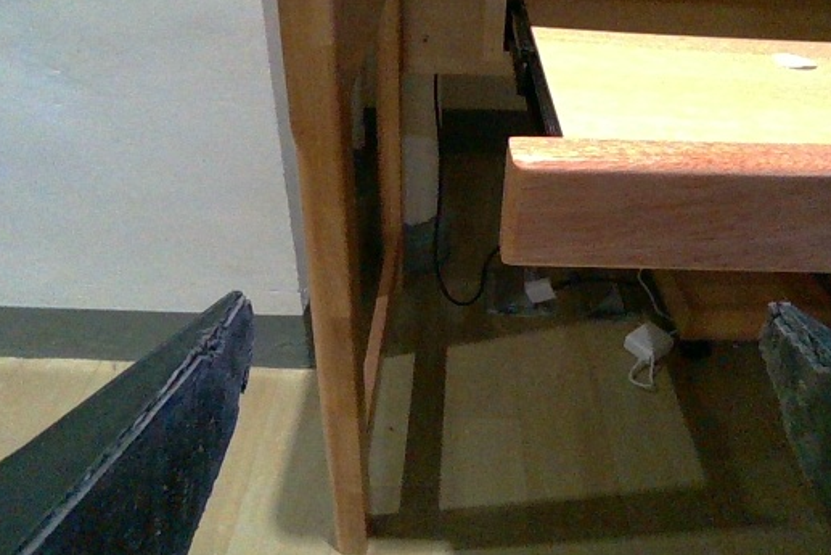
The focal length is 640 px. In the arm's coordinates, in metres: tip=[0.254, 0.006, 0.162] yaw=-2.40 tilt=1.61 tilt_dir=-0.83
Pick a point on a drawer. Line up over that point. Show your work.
Drawer: at (719, 148)
Spot straight below the gripper: (486, 527)
Offset right in the picture ~ 0.089 m
Offset up in the picture ~ 0.126 m
Picture right, in the arm's axes = (cos(yaw), sin(yaw)) = (cos(-2.40), sin(-2.40)) = (-0.737, -0.675)
Picture up, in the arm's axes = (-sin(yaw), cos(yaw)) = (0.675, -0.737)
Move = offset right * picture right + offset up * picture up = 0.089 * (-0.737, -0.675) + 0.126 * (0.675, -0.737) = (0.019, -0.153) m
Target = tip + move = (0.254, 0.006) + (0.019, -0.153) = (0.273, -0.147) m
Length of the move = sqrt(0.019**2 + (-0.153)**2) = 0.154 m
Lined up before the move (within 0.02 m)? 0.154 >= 0.02, so no
